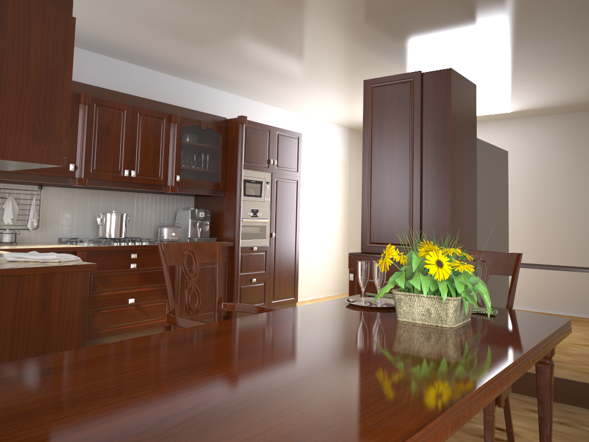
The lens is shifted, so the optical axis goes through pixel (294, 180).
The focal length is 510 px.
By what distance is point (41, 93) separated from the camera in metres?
2.23

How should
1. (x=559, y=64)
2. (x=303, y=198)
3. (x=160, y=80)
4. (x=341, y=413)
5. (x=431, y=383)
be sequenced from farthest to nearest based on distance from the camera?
(x=303, y=198)
(x=160, y=80)
(x=559, y=64)
(x=431, y=383)
(x=341, y=413)

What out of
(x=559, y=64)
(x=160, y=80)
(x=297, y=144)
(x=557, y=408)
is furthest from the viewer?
(x=297, y=144)

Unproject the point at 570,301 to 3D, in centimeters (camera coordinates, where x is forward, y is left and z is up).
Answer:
(610, -331, -145)

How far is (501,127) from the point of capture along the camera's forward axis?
675 centimetres

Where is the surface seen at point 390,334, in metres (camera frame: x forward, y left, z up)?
(1.30, -0.25, -0.39)

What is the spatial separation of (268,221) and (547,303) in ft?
12.1

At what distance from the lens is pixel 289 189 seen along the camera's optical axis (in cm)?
558

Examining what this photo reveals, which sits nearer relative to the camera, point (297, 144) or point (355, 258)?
point (355, 258)

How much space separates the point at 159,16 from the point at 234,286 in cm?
250

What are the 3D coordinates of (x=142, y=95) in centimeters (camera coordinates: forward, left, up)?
(479, 143, 80)

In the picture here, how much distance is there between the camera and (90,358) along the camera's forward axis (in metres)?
1.00

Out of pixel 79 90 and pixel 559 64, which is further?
pixel 559 64

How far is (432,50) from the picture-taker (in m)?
4.15

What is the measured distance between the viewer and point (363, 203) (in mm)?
4083

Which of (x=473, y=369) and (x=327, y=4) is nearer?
(x=473, y=369)

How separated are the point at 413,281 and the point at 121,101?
3.32 m

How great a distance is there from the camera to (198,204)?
5.21m

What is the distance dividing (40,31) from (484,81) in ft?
13.3

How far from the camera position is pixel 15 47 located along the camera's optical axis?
2.15 meters

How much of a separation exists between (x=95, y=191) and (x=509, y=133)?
5149 millimetres

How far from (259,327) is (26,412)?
676 millimetres

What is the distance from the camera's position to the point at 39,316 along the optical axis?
218 cm
